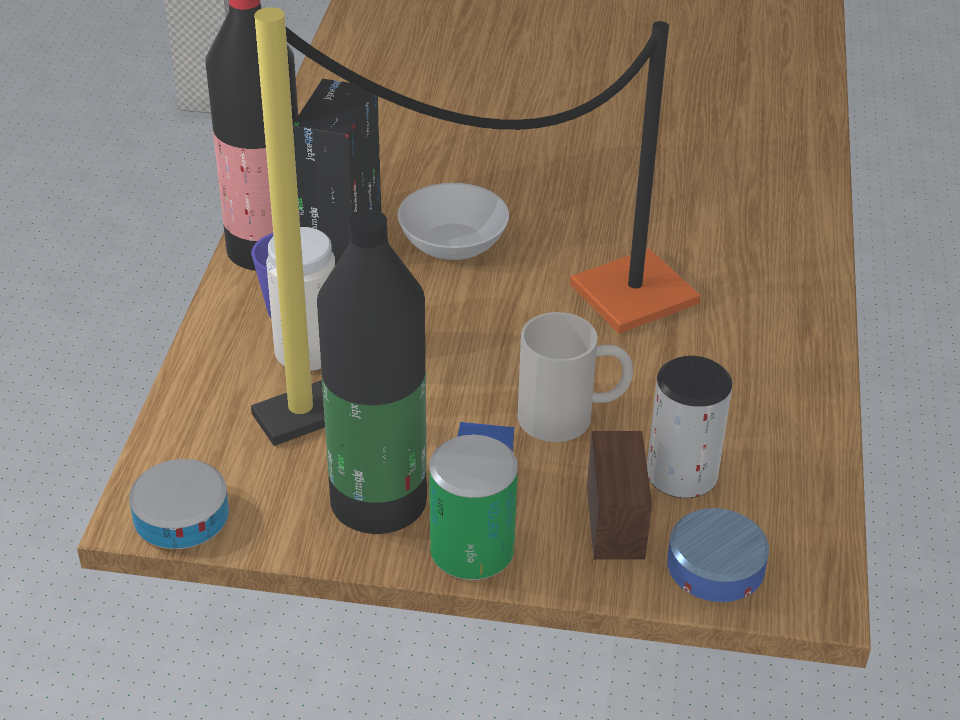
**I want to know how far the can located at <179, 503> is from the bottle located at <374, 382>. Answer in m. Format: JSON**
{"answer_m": 0.23}

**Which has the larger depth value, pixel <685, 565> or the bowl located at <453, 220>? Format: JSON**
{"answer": "bowl located at <453, 220>"}

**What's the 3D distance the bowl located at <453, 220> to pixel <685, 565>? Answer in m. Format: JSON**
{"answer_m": 0.57}

